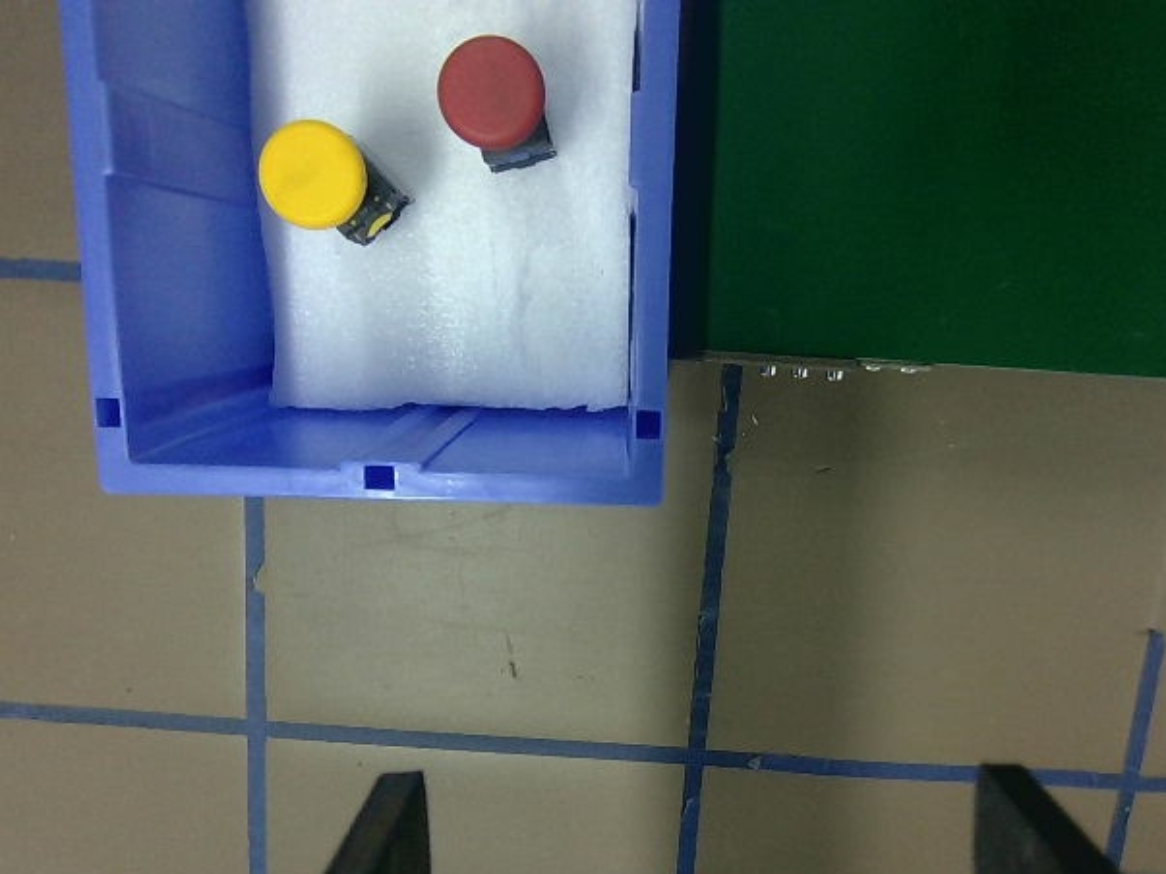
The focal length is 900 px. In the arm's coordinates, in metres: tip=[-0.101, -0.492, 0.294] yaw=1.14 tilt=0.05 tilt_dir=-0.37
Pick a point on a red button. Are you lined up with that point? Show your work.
Red button: at (488, 91)
Where the gripper would land: (650, 482)
Gap right in the picture ≈ -0.059 m
Gap up in the picture ≈ 0.163 m
Picture right, in the arm's axes = (cos(yaw), sin(yaw)) = (cos(1.14), sin(1.14)) = (0.418, 0.909)
Picture up, in the arm's axes = (-sin(yaw), cos(yaw)) = (-0.909, 0.418)
Move = gap right · picture right + gap up · picture up = -0.059 · (0.418, 0.909) + 0.163 · (-0.909, 0.418) = (-0.173, 0.015) m
Goal = tip + move = (-0.101, -0.492) + (-0.173, 0.015) = (-0.274, -0.477) m
Length of the move = √((-0.173)² + 0.015²) = 0.174 m
Lined up (within 0.02 m)? 0.174 ≥ 0.02, so no
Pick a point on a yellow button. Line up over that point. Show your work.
Yellow button: at (312, 173)
Where the gripper would land: (650, 482)
Gap right in the picture ≈ -0.123 m
Gap up in the picture ≈ 0.137 m
Picture right, in the arm's axes = (cos(yaw), sin(yaw)) = (cos(1.14), sin(1.14)) = (0.418, 0.909)
Picture up, in the arm's axes = (-sin(yaw), cos(yaw)) = (-0.909, 0.418)
Move = gap right · picture right + gap up · picture up = -0.123 · (0.418, 0.909) + 0.137 · (-0.909, 0.418) = (-0.176, -0.055) m
Goal = tip + move = (-0.101, -0.492) + (-0.176, -0.055) = (-0.277, -0.547) m
Length of the move = √((-0.176)² + (-0.055)²) = 0.184 m
Lined up already (within 0.02 m)? 0.184 ≥ 0.02, so no
